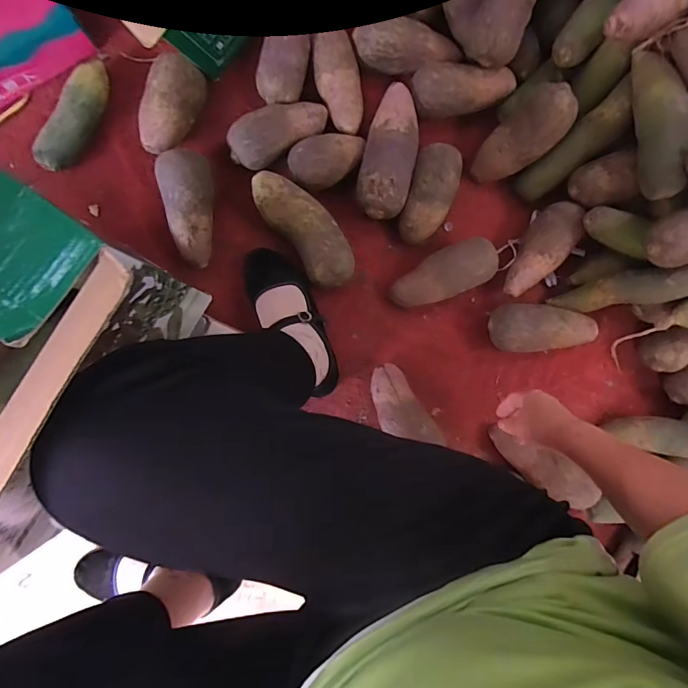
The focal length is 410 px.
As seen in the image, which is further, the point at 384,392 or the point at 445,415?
the point at 445,415

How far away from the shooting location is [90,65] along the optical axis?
23.93 inches

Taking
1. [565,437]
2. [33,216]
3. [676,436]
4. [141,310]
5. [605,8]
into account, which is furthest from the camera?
[676,436]

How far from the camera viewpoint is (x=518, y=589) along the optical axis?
268 millimetres

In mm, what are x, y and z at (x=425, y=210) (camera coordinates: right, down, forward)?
(122, -200, 617)

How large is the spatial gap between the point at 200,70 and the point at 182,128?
8.4 centimetres

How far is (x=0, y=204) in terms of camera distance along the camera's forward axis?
0.284 m

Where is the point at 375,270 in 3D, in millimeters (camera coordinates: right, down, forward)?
(52, -118, 672)

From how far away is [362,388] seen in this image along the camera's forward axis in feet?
2.174

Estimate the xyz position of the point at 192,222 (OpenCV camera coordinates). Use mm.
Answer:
(-218, -175, 596)

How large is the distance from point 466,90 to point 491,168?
0.115 meters

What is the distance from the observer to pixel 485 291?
669 mm

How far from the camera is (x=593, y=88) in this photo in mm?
597

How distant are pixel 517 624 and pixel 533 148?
0.602 meters

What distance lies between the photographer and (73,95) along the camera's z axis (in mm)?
602

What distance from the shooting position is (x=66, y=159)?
621mm

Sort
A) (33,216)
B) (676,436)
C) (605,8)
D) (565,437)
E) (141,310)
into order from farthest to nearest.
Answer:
1. (676,436)
2. (605,8)
3. (565,437)
4. (141,310)
5. (33,216)

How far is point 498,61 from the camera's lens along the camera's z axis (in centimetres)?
58.3

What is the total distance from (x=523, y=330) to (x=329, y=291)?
29.3 cm

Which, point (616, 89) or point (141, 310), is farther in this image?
point (616, 89)

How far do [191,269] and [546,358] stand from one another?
1.907 ft

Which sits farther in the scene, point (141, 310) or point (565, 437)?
point (565, 437)

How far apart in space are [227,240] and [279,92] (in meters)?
0.232
